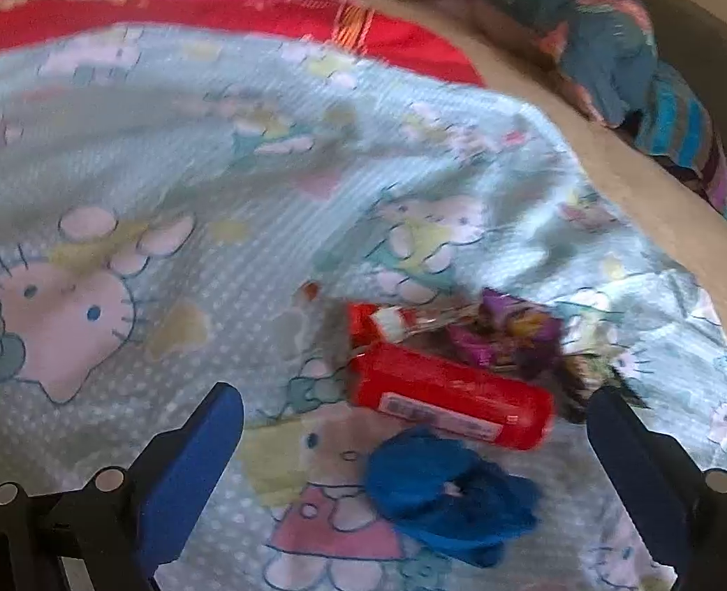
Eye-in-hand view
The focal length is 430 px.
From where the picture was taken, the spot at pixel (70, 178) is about 20.7 centimeters away.
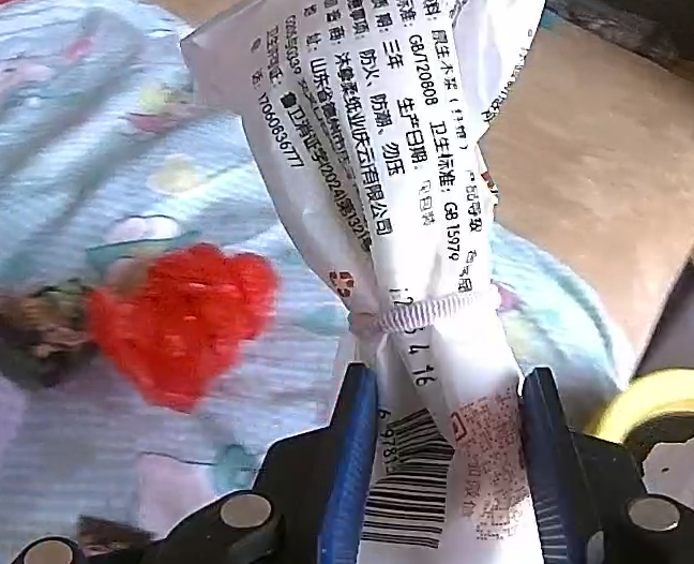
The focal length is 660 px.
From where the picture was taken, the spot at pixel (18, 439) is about 25.5 centimeters away.
